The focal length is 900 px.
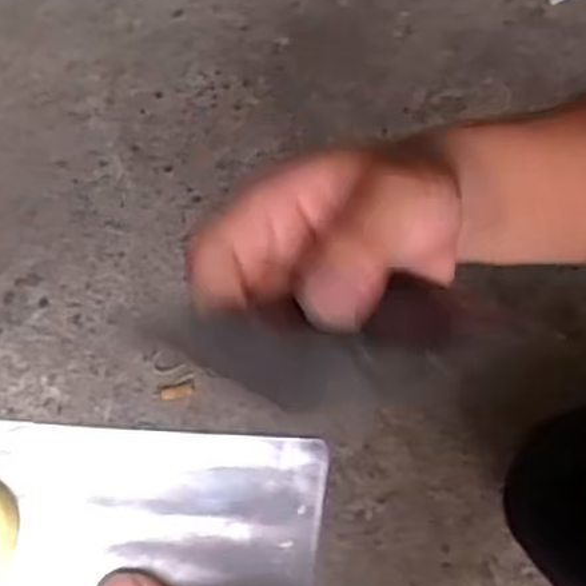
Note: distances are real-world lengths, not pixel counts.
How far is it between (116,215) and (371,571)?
43.7 centimetres

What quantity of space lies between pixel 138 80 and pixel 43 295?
29.4 centimetres

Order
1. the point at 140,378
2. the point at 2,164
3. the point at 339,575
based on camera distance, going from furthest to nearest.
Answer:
the point at 2,164 → the point at 140,378 → the point at 339,575

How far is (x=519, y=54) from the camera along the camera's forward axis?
1.045 m

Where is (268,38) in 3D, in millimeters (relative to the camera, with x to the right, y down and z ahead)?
(-28, -301, 1047)

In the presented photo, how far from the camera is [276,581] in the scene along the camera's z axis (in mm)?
298

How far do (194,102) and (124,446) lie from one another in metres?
0.795

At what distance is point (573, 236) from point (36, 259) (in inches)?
25.30

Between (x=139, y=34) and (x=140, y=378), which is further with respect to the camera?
(x=139, y=34)

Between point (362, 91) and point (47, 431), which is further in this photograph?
point (362, 91)

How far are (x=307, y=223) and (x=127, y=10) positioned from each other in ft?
2.758

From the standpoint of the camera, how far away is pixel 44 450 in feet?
0.898

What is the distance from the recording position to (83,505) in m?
0.281

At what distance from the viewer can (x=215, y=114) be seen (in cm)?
101.5

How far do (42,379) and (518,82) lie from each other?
0.619 m

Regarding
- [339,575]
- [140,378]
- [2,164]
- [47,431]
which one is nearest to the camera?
[47,431]

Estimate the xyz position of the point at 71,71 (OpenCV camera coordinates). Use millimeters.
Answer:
(-262, -262, 1042)

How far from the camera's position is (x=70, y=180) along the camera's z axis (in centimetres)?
97.7

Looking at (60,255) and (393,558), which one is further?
(60,255)

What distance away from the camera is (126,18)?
3.480 feet

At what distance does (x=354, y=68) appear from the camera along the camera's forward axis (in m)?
1.034

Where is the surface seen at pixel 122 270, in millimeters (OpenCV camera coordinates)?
(-176, -24, 919)

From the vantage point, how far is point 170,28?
1058 millimetres
